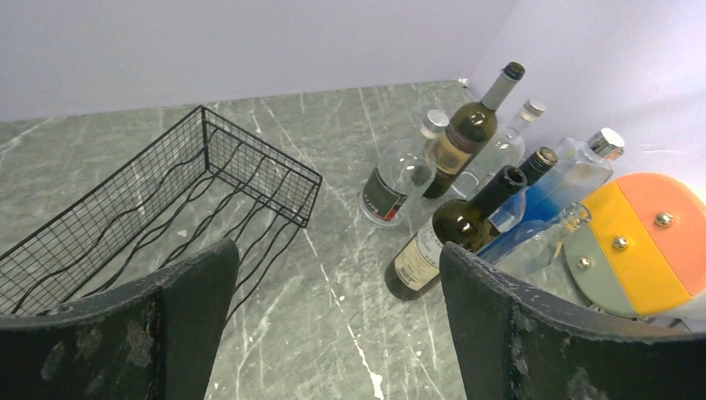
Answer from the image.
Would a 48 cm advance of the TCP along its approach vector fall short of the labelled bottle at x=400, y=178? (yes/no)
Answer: No
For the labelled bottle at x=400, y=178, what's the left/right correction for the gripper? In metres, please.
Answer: It's 0.078 m to the right.
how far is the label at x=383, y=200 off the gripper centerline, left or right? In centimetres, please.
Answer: Should be 5.4 cm to the right.
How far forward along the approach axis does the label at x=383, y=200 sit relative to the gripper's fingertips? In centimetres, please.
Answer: 29.1 cm along the approach axis.
